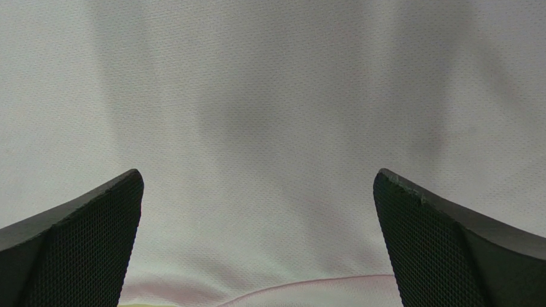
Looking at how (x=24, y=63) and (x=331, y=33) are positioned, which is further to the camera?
(x=24, y=63)

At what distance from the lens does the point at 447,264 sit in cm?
9.4

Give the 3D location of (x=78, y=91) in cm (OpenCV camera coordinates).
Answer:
(-9.5, -3.0, 18.4)

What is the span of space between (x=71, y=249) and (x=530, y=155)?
6.83 inches

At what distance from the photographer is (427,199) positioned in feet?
0.359

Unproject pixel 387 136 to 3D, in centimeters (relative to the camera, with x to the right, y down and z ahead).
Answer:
(5.0, -0.8, 17.0)

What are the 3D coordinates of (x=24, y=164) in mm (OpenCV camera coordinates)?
(-137, 6, 209)

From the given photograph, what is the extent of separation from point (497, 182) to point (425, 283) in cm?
8.9

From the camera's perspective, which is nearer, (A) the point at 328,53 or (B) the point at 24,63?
(A) the point at 328,53

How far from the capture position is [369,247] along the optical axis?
0.197m

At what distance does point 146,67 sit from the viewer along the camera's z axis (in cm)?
17.3

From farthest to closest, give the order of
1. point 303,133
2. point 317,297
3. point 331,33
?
point 317,297
point 303,133
point 331,33

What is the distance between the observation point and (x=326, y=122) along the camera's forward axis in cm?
17.1

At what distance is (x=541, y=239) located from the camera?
8.4 centimetres

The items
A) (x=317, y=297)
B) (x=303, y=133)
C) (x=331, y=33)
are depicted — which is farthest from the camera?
(x=317, y=297)

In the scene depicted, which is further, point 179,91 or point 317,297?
point 317,297

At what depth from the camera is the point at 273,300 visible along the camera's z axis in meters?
0.222

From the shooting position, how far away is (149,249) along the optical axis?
22.1cm

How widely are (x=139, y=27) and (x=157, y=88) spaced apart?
0.028 m

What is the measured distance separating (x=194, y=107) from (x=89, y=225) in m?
0.086

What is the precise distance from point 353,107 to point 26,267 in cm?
13.0

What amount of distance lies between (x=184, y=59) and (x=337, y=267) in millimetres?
130

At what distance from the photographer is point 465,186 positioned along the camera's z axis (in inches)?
6.88
